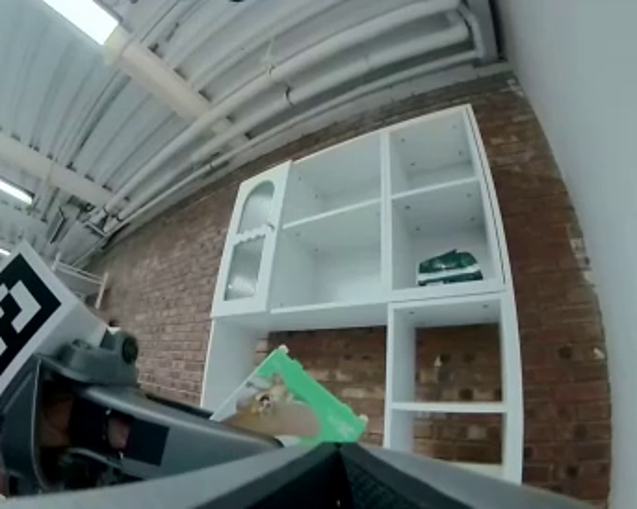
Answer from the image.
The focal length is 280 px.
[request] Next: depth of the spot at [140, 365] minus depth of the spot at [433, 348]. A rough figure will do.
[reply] approximately 1.0 m
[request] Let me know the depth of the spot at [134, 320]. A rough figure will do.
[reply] approximately 2.2 m
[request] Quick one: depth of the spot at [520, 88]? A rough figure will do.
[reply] approximately 1.1 m
